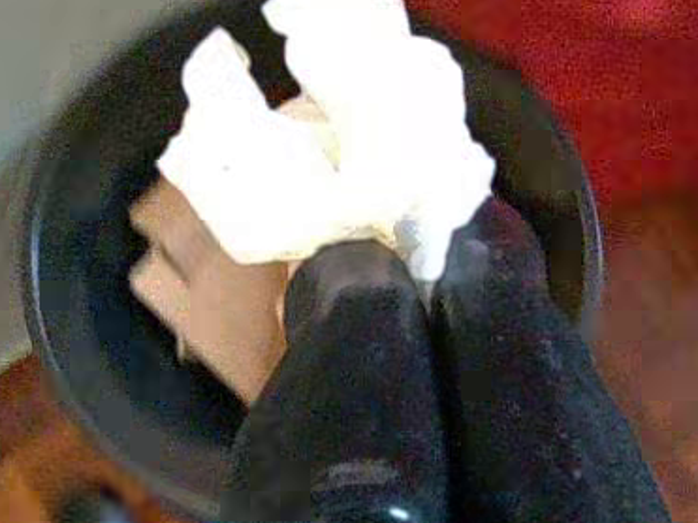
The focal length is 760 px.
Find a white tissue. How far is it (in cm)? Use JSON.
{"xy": [373, 155], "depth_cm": 8.9}
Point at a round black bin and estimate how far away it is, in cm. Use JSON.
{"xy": [113, 140], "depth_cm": 44.8}
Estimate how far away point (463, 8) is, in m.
0.382
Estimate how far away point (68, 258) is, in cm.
43.1
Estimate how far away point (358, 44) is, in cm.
9.8
